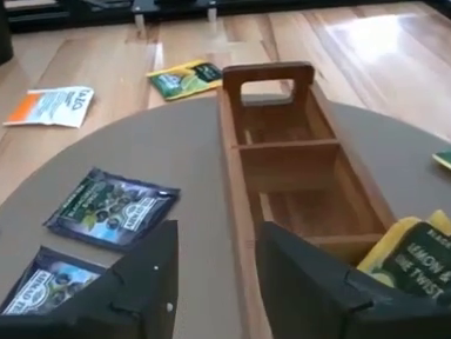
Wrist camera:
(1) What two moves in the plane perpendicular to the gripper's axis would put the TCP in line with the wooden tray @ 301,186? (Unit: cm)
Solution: Move 6.7 centimeters right and 4.5 centimeters down.
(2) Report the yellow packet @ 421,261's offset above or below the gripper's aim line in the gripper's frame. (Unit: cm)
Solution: You'd move 3.1 centimeters down.
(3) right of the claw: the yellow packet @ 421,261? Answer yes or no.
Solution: Yes.
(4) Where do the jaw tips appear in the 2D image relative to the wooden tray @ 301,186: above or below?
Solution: The jaw tips appear below the wooden tray @ 301,186 in the 2D image.
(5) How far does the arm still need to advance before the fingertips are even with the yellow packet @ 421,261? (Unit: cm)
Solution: 3.3 centimeters ahead.
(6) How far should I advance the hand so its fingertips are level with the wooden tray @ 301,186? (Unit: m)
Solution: 0.142 meters forward.
